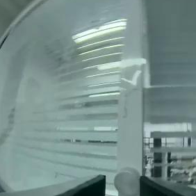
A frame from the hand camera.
Which object, the spot at (162, 194) or the spot at (31, 98), has more distance to the camera?

The spot at (31, 98).

Quick one: depth of the spot at (46, 53)?

289 millimetres.

What is the depth value of the spot at (84, 192)?

58 millimetres.

